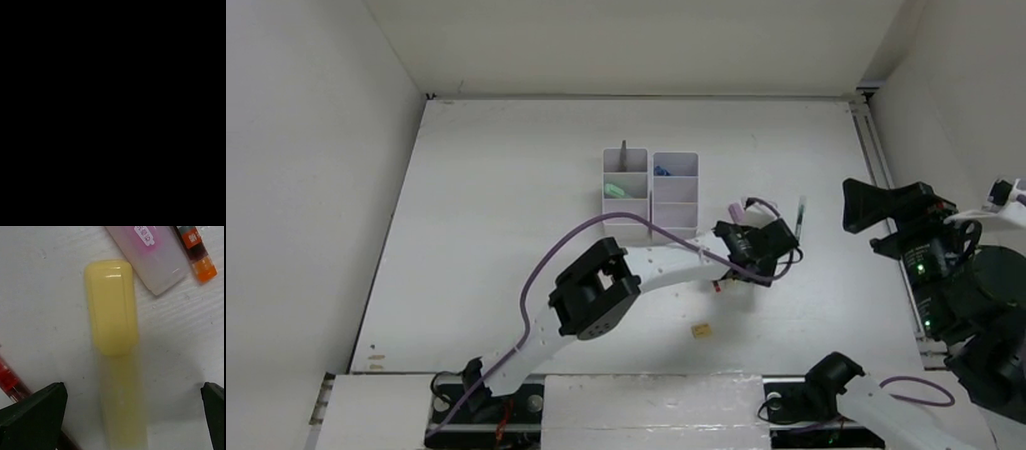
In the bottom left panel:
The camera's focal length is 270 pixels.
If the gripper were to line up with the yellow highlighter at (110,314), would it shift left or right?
left
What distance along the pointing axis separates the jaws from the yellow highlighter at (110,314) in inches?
around 0.6 inches
